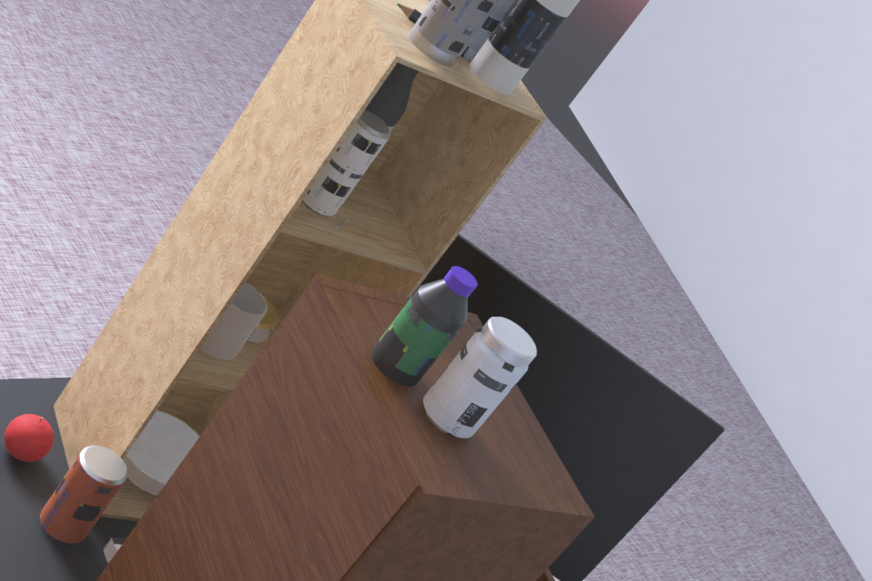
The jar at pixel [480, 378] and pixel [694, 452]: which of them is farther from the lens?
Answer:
Pixel [694, 452].
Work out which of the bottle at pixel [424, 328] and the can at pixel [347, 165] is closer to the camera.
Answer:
The bottle.
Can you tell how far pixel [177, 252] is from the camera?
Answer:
185 cm.
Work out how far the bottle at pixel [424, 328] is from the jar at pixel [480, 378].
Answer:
7 cm.
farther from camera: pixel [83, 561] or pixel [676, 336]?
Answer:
Pixel [676, 336].
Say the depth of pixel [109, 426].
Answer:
189 cm.
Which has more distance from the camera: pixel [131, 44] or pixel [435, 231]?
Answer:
Pixel [131, 44].
